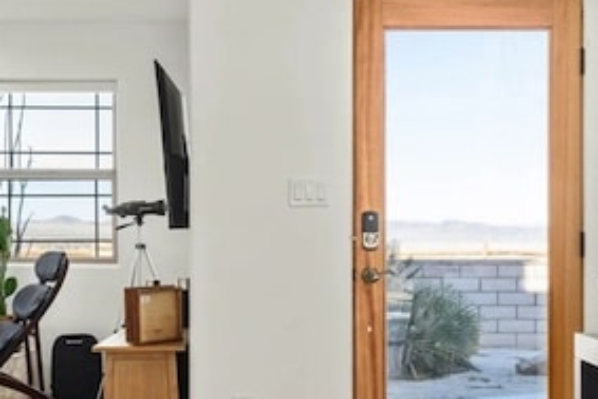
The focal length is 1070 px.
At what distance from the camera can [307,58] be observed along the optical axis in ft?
13.9

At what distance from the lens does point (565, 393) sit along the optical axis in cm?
423

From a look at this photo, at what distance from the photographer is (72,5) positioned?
6.51 meters

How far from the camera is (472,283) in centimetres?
425

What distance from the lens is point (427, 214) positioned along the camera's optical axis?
4.26 meters

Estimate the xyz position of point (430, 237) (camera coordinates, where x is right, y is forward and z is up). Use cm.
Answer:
(52, 425, -15)

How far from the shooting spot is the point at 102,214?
7.25 meters

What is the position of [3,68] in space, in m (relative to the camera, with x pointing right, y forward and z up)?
(-1.96, 7.11, 0.87)

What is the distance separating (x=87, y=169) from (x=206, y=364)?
11.1ft

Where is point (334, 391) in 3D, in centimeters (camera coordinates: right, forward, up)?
(14, 421, -76)

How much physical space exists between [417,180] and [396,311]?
52 cm

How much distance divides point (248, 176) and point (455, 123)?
844mm

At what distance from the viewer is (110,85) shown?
7.20m

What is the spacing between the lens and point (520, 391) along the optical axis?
13.9 feet

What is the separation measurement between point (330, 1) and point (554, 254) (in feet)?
4.37

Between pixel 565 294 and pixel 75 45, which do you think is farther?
pixel 75 45

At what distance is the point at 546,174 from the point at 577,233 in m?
0.26

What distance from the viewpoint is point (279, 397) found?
421 cm

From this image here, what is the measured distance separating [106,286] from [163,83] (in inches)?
113

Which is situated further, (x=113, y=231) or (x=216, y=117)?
(x=113, y=231)
